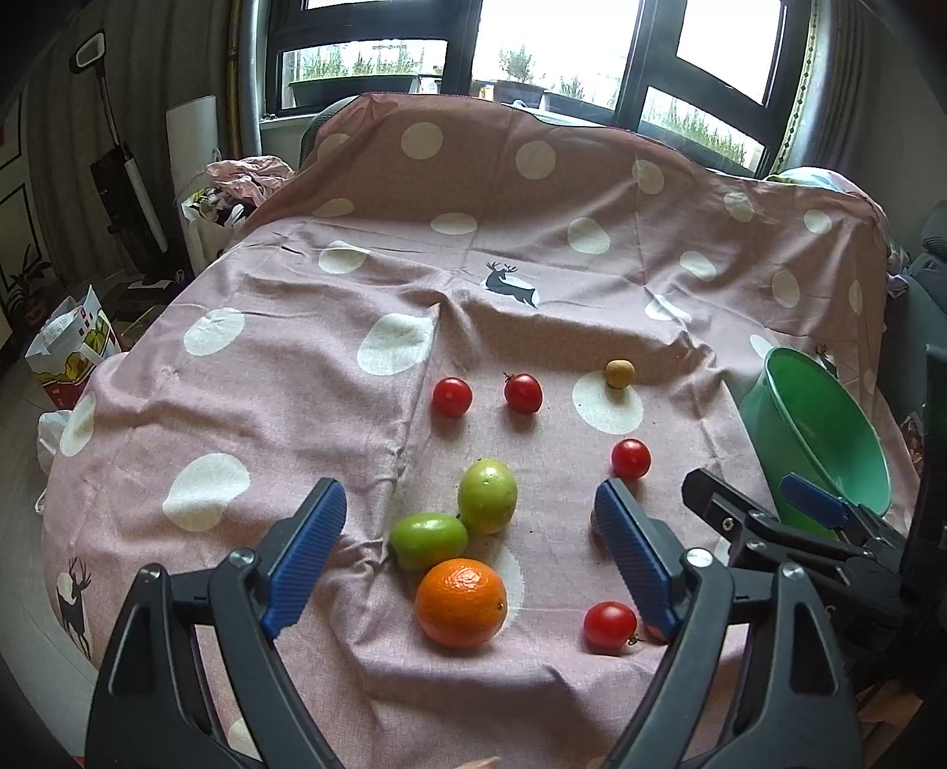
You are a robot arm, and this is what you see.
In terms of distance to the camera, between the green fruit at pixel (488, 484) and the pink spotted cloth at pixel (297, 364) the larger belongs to the pink spotted cloth.
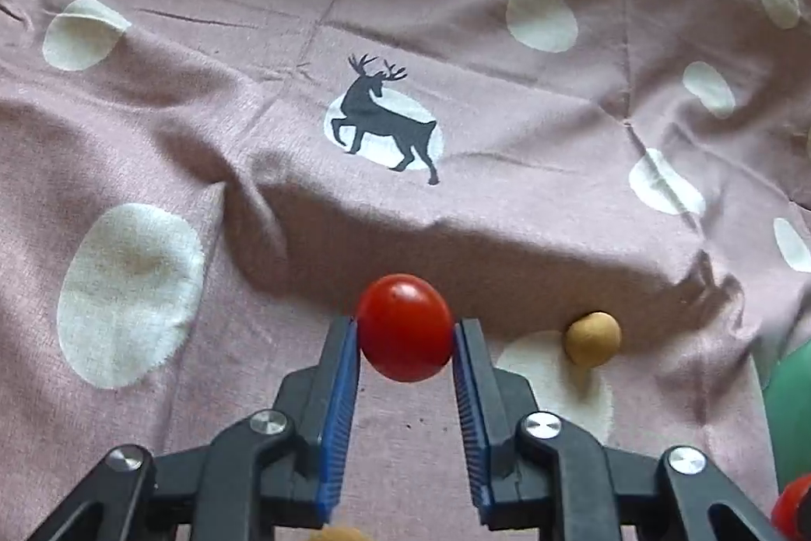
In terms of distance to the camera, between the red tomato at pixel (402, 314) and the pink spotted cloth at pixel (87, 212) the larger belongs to the pink spotted cloth.
